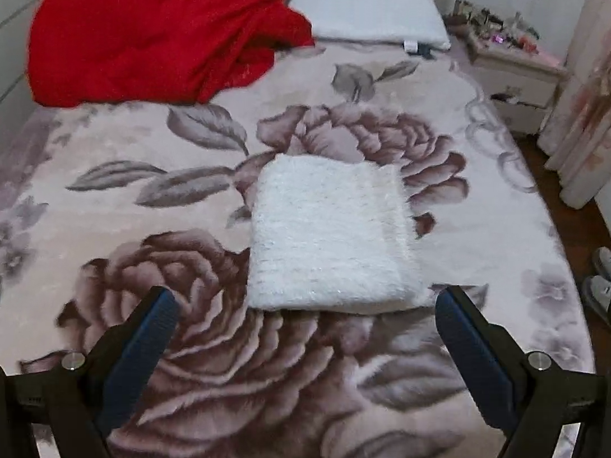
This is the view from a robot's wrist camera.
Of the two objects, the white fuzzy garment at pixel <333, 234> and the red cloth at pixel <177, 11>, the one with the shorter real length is the white fuzzy garment.
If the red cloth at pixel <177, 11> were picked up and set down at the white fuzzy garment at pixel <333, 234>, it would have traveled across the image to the right.
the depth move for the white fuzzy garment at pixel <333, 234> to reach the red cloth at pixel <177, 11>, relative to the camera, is farther
